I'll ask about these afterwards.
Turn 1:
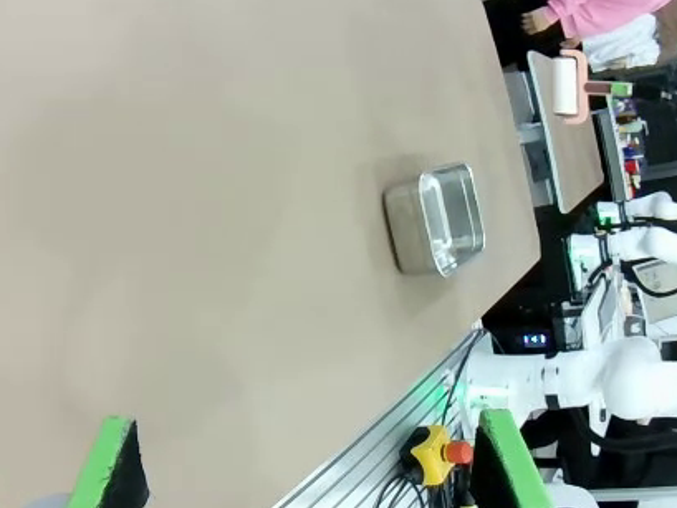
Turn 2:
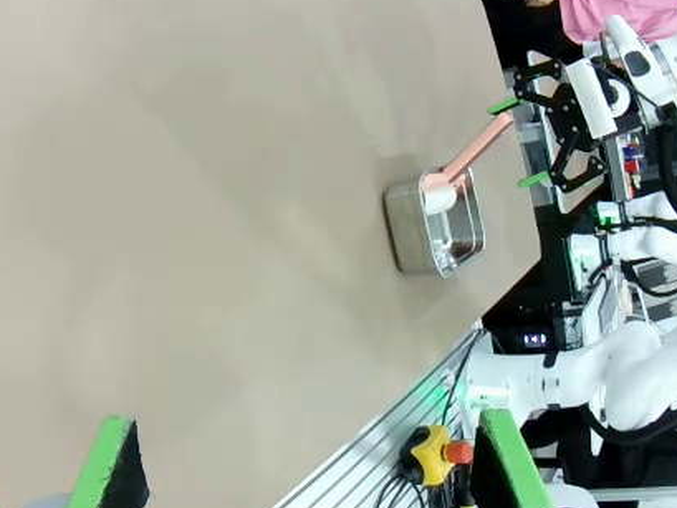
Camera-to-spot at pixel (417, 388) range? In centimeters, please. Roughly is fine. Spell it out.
one hundred four centimetres
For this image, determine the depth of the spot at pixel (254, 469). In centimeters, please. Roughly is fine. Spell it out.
forty-seven centimetres
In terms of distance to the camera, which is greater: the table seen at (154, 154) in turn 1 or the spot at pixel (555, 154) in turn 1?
the spot at pixel (555, 154) in turn 1
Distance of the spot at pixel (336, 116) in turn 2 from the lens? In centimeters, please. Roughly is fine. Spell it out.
sixty-five centimetres
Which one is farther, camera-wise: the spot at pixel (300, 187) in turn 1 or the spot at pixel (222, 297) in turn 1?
the spot at pixel (300, 187) in turn 1
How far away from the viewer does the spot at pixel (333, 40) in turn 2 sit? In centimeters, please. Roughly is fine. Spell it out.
sixty-seven centimetres
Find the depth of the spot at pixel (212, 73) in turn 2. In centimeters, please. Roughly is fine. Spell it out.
fifty centimetres
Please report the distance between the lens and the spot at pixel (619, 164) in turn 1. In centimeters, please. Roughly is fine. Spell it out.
three hundred ninety-one centimetres
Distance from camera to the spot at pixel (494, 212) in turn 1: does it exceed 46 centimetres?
yes
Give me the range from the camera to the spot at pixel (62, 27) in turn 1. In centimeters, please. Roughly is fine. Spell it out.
thirty-seven centimetres
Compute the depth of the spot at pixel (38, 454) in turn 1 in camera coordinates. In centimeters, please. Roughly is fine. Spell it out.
thirty-two centimetres
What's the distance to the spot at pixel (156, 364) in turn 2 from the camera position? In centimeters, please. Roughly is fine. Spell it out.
forty-one centimetres
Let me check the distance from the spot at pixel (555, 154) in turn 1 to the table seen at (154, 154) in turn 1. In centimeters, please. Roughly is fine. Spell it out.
one hundred ninety-one centimetres
